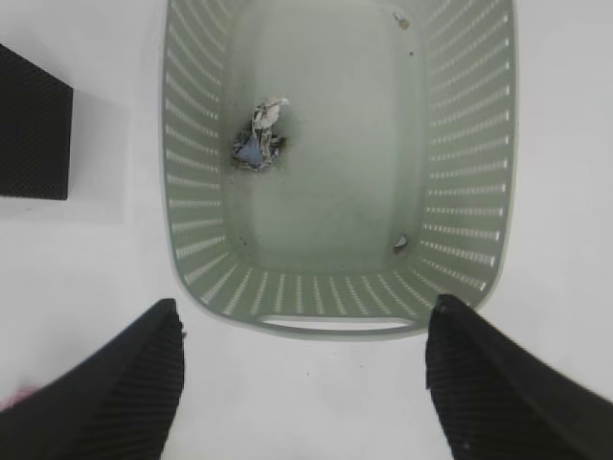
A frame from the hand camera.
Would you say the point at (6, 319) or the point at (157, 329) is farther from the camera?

The point at (6, 319).

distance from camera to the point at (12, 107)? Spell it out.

Twenty-three centimetres.

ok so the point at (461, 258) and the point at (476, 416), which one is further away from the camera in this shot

The point at (461, 258).

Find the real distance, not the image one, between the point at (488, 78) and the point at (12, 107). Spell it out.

Twenty-three centimetres.

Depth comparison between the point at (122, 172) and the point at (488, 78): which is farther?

The point at (122, 172).

